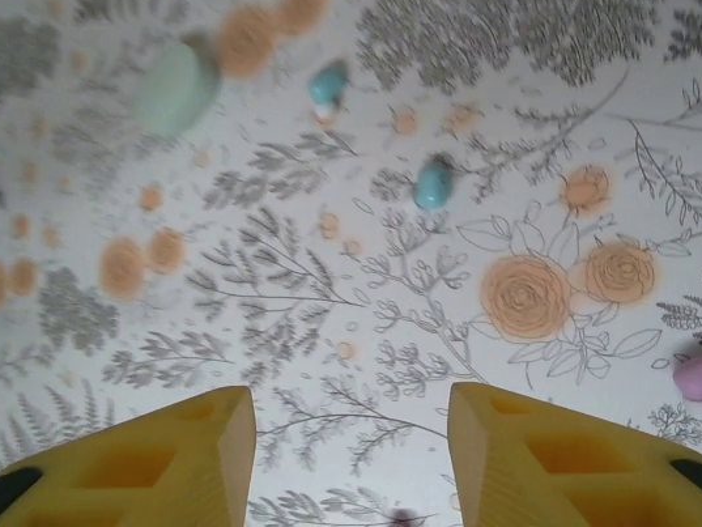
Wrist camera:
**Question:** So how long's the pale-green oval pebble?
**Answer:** Best guess, 6.9 cm.

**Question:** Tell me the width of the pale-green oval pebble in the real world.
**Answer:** About 4.1 cm, judging by the image.

